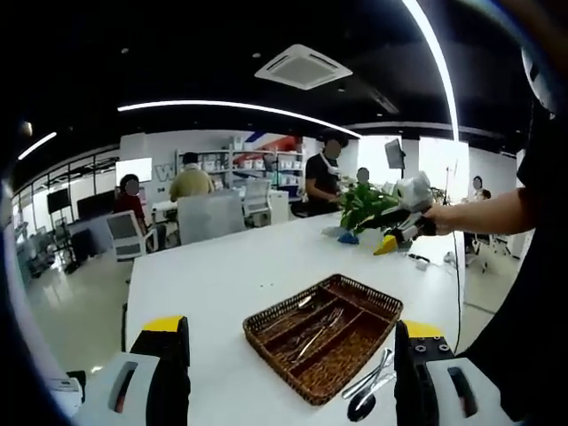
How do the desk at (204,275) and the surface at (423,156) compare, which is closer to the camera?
That's the desk at (204,275).
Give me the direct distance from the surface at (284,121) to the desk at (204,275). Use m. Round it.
Close to 5.05 meters.
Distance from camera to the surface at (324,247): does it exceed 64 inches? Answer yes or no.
no
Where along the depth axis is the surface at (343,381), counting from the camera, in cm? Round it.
Close to 25 centimeters.
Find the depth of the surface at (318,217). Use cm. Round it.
I'd estimate 147 centimeters.
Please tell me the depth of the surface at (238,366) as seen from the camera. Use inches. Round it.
12 inches.
